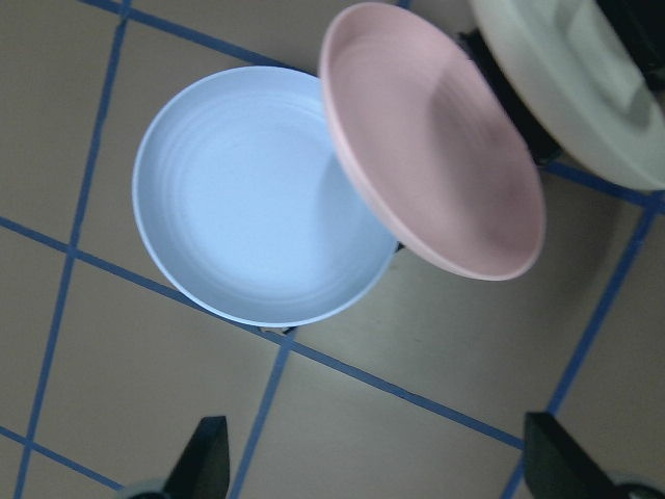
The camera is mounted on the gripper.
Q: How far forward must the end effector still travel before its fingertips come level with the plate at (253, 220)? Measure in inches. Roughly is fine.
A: Approx. 9 inches.
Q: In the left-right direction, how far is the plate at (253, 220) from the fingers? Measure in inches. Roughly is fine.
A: It's 3 inches left.
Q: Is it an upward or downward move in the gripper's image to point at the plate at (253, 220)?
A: Go up.
